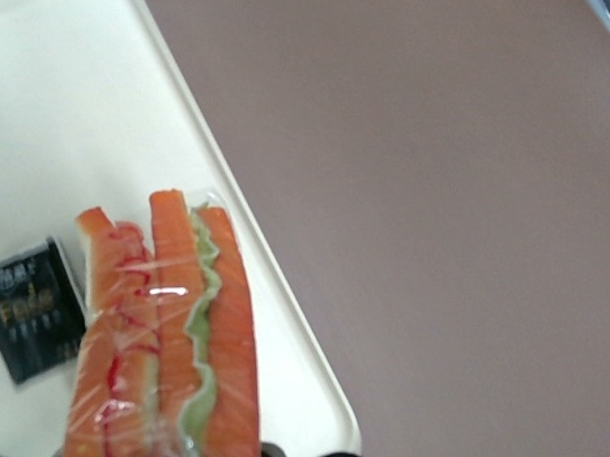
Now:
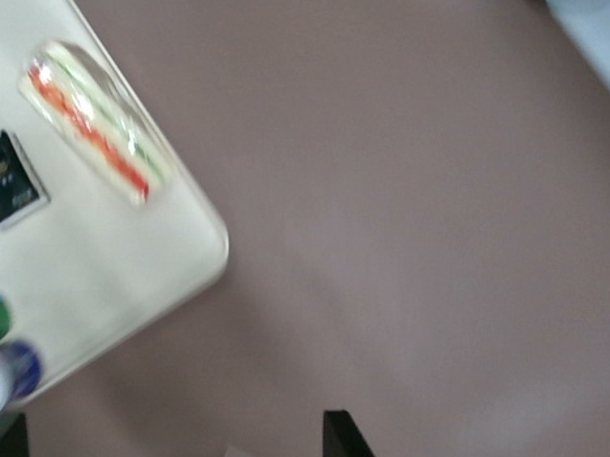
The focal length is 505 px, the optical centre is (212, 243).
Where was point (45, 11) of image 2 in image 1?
[128, 69]
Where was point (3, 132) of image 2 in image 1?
[50, 242]
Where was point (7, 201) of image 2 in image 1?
[48, 350]
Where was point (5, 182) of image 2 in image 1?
[48, 321]
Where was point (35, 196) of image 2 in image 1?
hidden
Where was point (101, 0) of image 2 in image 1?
[211, 70]
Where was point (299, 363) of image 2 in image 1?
out of view
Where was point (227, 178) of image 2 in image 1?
[359, 343]
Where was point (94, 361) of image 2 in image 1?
out of view
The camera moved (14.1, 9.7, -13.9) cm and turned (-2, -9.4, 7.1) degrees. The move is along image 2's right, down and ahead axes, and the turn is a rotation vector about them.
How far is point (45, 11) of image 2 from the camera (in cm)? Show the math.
Same point in image 1: (128, 69)
Lens distortion: small
With the camera's turn undone = (128, 69) rotated by (2, 9.4, -7.1) degrees = (189, 59)
Shift in x = 189 - 45 = 144 px
Pixels from centre = 189 - 212 = -23 px
Depth = (focal length · move right - pixels from centre · move ahead) / shift = (505 · 14.1 - (-23) · (-13.9)) / 144 = (7120.5 - 319.7) / 144 = 6800.8 / 144 = 47.2 cm
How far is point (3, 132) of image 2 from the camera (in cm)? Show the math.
Same point in image 1: (50, 242)
Lens distortion: small
With the camera's turn undone = (50, 242) rotated by (2, 9.4, -7.1) degrees = (137, 239)
Shift in x = 137 - 3 = 134 px
Pixels from centre = 137 - 212 = -75 px
Depth = (focal length · move right - pixels from centre · move ahead) / shift = (505 · 14.1 - (-75) · (-13.9)) / 134 = (7120.5 - 1042.5) / 134 = 6078 / 134 = 45.4 cm
